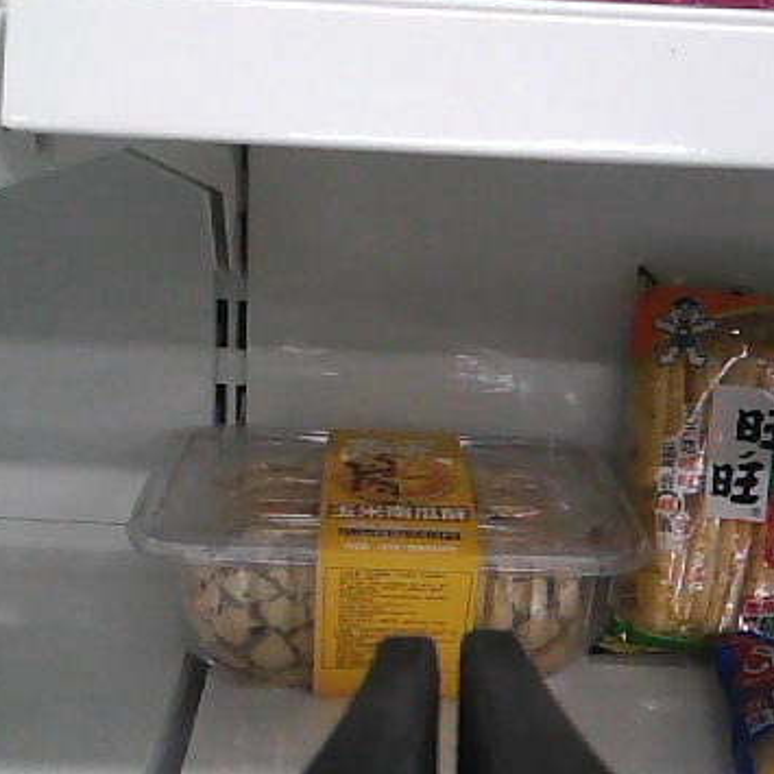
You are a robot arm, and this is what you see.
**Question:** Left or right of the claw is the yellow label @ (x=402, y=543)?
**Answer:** Left, I think.

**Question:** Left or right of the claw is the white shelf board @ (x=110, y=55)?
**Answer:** Left, I think.

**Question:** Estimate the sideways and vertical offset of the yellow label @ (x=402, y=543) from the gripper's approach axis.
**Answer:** It's 0.6 inches left and 5.6 inches down.

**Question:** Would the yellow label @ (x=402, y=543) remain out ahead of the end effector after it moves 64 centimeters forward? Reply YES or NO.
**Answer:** NO

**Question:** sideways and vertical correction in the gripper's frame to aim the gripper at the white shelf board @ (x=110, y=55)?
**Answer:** Move 2.5 inches left and 2.6 inches up.

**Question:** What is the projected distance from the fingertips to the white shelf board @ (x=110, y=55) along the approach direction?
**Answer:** The white shelf board @ (x=110, y=55): 4.8 inches.

